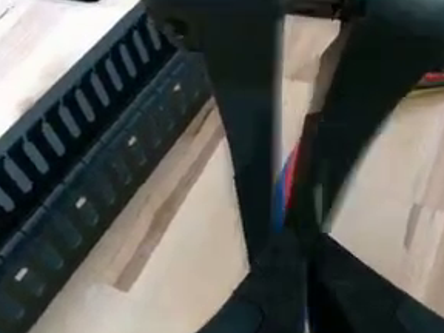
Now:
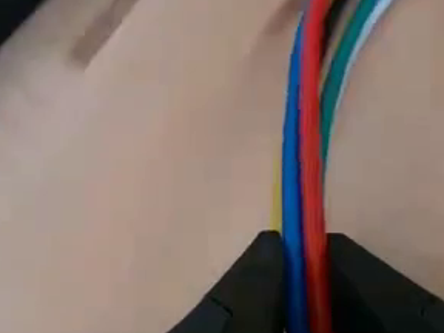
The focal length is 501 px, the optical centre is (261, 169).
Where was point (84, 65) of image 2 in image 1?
[126, 290]
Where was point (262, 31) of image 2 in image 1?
[244, 254]
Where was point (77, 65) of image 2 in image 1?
[122, 291]
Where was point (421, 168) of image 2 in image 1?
out of view
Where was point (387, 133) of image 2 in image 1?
hidden
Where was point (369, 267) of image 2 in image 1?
on the gripper
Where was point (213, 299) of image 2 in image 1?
on the gripper
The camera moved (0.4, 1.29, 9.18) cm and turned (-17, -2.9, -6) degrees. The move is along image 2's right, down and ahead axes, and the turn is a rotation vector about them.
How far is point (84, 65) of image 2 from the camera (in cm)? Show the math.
Same point in image 1: (126, 290)
Lens distortion: small
With the camera's turn undone = (126, 290) rotated by (17, 2.9, 6) degrees = (152, 126)
Shift in x = 152 - 84 = 68 px
Pixels from centre = 152 - 261 = -109 px
Depth = (focal length * move right - pixels from centre * move ahead) / shift = (501 * 0.4 - (-109) * 9.18) / 68 = (200.4 - (-1000.62)) / 68 = 1201.02 / 68 = 17.7 cm
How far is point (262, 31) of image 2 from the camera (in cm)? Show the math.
Same point in image 1: (244, 254)
Lens distortion: small
With the camera's turn undone = (244, 254) rotated by (17, 2.9, 6) degrees = (269, 104)
Shift in y = 104 - 31 = 73 px
Pixels from centre = 104 - 169 = -65 px
Depth = (focal length * move down - pixels from centre * move ahead) / shift = (501 * 1.29 - (-65) * 9.18) / 73 = (646.29 - (-596.7)) / 73 = 1242.99 / 73 = 17.0 cm
